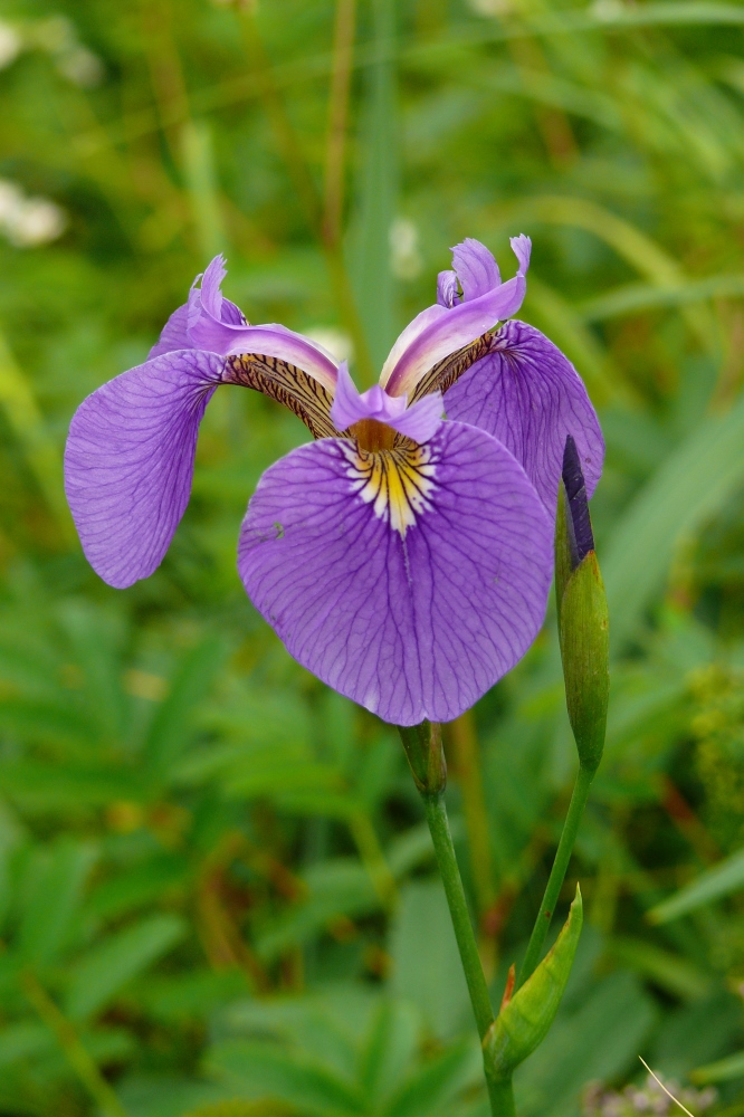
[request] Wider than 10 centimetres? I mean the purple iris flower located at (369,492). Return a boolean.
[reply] false
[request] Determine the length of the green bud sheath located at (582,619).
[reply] Looks like 5.0 centimetres.
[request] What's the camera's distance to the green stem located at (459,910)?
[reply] Its depth is about 26.2 centimetres.
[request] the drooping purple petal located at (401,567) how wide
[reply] My estimate is 4.6 centimetres.
